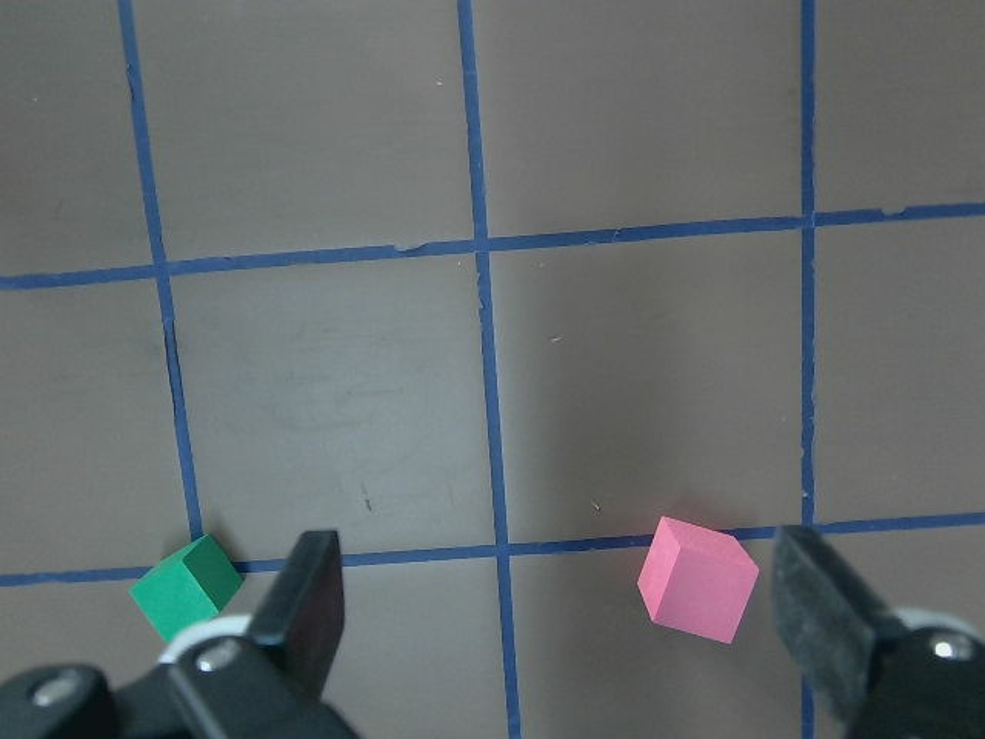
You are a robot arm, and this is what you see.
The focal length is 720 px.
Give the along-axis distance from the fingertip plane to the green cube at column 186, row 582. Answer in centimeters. 32.2 centimeters or so.
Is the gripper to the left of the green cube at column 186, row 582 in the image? no
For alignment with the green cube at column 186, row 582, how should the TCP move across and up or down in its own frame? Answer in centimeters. Move 24.8 centimeters to the left and 18.8 centimeters down.
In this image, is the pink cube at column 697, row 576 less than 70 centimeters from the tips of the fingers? yes
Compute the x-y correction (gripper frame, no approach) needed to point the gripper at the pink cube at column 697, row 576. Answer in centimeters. In the gripper frame, pointing the fingers straight at the pink cube at column 697, row 576 calls for a shift of 11.5 centimeters to the right and 17.3 centimeters down.
